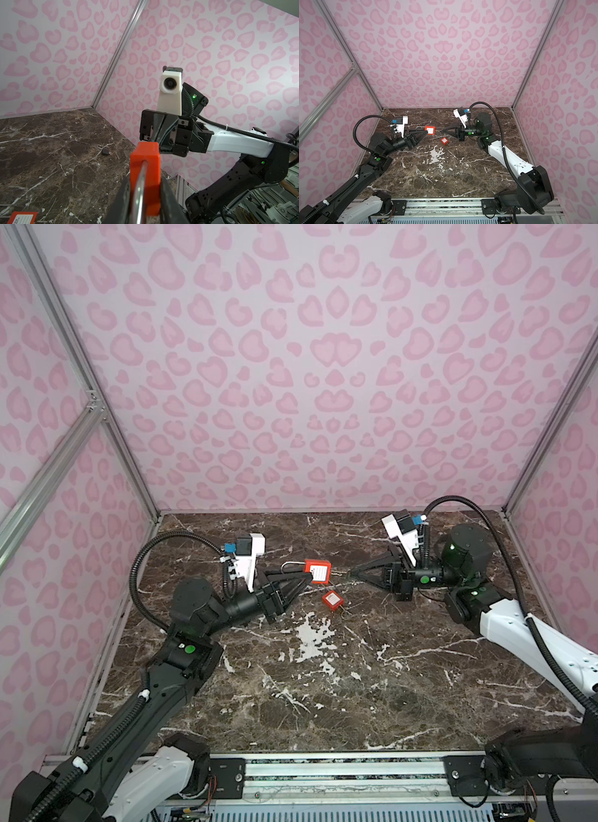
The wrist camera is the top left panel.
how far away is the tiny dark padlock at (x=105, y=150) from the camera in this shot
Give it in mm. That's 583 millimetres.
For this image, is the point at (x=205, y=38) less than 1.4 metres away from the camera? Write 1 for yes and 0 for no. 1
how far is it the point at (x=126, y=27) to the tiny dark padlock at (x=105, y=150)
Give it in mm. About 683 millimetres apart.
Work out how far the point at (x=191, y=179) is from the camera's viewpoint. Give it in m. 0.791 metres or so.
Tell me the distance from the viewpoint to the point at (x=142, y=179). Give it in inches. 3.0 inches, roughly.
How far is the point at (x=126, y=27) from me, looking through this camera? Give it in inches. The point at (x=126, y=27) sits about 30.0 inches away.
